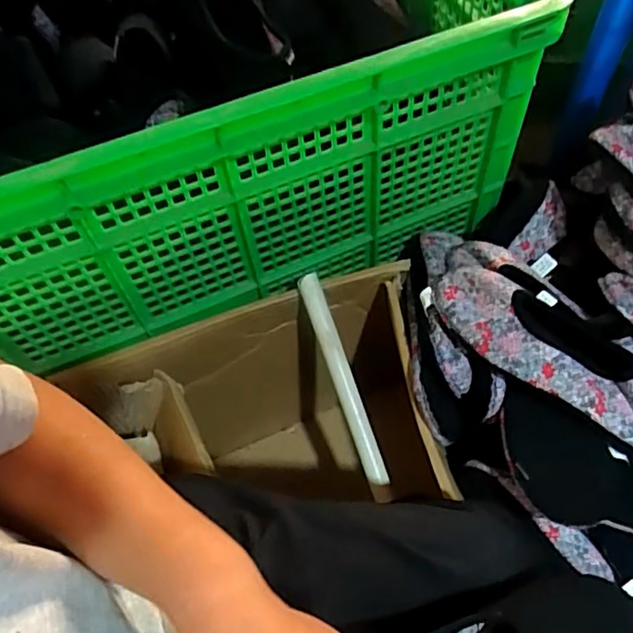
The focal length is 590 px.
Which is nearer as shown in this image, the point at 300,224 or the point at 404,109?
the point at 404,109

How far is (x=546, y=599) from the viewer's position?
36.0 cm

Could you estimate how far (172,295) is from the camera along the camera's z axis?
2.237 feet

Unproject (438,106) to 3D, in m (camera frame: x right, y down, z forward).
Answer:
(0.130, -0.215, 0.638)

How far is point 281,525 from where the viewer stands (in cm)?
44.1

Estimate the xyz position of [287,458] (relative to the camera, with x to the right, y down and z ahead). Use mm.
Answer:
(-43, 228, 917)

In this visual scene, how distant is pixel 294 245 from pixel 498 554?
425 mm

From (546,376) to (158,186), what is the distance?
40.2cm

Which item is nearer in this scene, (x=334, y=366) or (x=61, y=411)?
(x=61, y=411)

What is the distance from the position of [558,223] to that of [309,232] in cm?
30.5

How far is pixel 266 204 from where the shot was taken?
639 mm

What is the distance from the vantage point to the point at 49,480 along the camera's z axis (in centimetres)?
32.1

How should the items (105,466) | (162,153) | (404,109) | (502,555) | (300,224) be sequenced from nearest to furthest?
1. (105,466)
2. (502,555)
3. (162,153)
4. (404,109)
5. (300,224)

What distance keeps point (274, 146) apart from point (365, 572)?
15.45 inches

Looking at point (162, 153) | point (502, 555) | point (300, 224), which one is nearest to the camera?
point (502, 555)

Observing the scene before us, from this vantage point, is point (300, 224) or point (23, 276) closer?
point (23, 276)

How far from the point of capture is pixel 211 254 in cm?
65.9

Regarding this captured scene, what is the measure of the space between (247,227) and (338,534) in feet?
1.142

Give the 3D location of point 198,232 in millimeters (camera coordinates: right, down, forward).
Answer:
(-119, -82, 627)

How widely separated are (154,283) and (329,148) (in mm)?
235

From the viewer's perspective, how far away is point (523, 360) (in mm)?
557

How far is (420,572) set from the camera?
1.319ft

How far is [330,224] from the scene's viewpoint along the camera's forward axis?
2.325 feet
